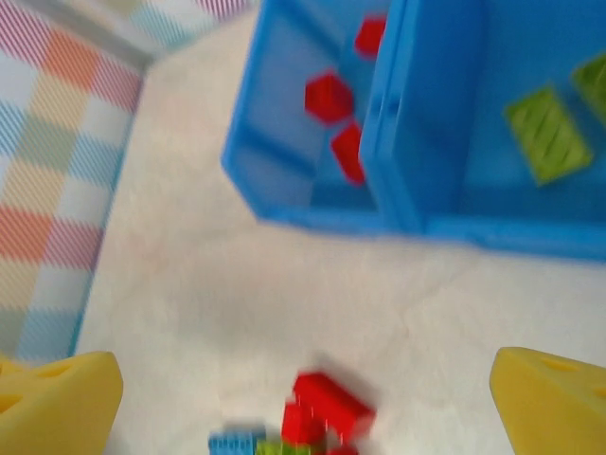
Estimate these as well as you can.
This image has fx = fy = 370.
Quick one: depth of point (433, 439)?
26.4 cm.

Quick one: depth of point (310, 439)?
30.3 cm.

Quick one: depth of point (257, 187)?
33.6 cm.

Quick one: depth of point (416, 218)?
23.7 cm.

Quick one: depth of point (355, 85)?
38.5 cm.

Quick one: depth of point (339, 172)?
37.3 cm.

